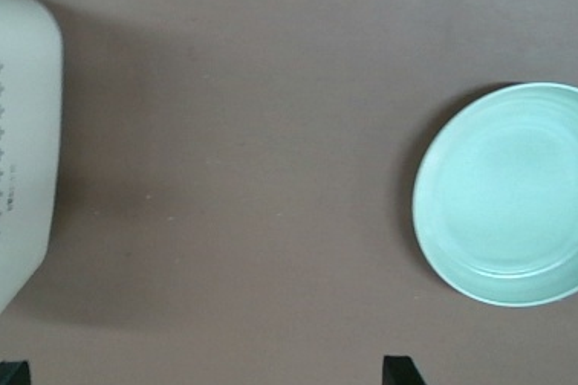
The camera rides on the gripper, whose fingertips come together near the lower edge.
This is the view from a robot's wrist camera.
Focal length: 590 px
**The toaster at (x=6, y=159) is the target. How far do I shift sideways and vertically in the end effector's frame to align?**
The gripper should go 5.5 in to the left and 1.5 in up.

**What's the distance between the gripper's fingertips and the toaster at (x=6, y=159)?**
9.9 in, roughly.

